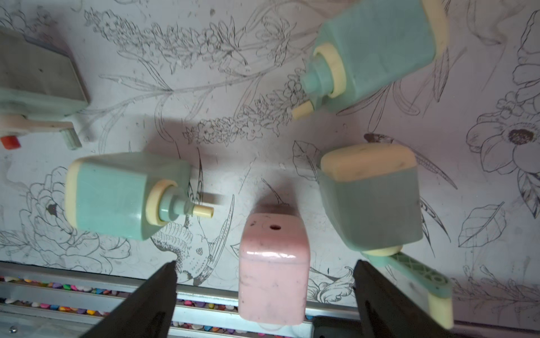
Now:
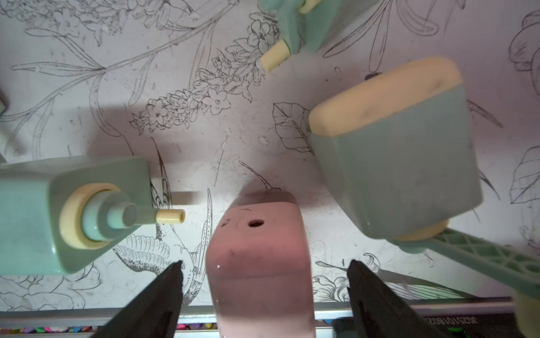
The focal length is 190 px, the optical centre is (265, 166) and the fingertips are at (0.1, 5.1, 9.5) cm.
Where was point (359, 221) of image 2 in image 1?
[345, 236]
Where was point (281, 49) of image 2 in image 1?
[308, 107]
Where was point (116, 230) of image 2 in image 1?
[176, 215]
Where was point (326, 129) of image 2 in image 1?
[333, 175]
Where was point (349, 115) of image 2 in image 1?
[349, 171]
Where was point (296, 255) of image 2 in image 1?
[302, 252]
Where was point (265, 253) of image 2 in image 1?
[283, 247]
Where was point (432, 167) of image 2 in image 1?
[393, 212]
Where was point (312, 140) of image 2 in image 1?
[319, 174]
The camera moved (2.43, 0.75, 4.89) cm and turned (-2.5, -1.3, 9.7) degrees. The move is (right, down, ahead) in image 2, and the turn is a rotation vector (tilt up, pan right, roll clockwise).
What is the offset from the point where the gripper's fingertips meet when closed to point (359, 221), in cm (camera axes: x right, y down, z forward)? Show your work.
Match in image 1: (345, 236)
Lens distortion: small
Without the rotation = (345, 236) rotated by (2.5, 1.3, -9.7) degrees = (359, 213)
Disparity in y = 213 − 221 = -8 px, too small to triangulate
Depth ≈ 8.9 cm
Right of the camera ≈ 4.4 cm
Down from the camera ≈ 2.4 cm
Offset = (right, down, depth) − fingertips = (4.4, 2.4, 8.9) − (0.1, 5.1, 9.5) = (4.3, -2.7, -0.6) cm
Between the fingers? no
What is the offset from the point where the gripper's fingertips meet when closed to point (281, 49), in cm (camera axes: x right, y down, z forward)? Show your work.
Match in image 1: (308, 107)
Lens distortion: small
Without the rotation = (308, 107) rotated by (2.5, 1.3, -9.7) degrees = (302, 91)
Disparity in y = 91 − 49 = 42 px
Pixels from centre = 91 − 166 = -75 px
Depth = (focal length × move down − pixels from centre × move ahead) ÷ disparity = (190 × 0.75 − (-75) × 4.89) ÷ 42 = (142.5 − (-366.75)) ÷ 42 = 509.25 ÷ 42 = 12.1 cm
Right of the camera ≈ 1.0 cm
Down from the camera ≈ -6.9 cm
Offset = (right, down, depth) − fingertips = (1.0, -6.9, 12.1) − (0.1, 5.1, 9.5) = (0.9, -12.0, 2.6) cm
Between the fingers? no
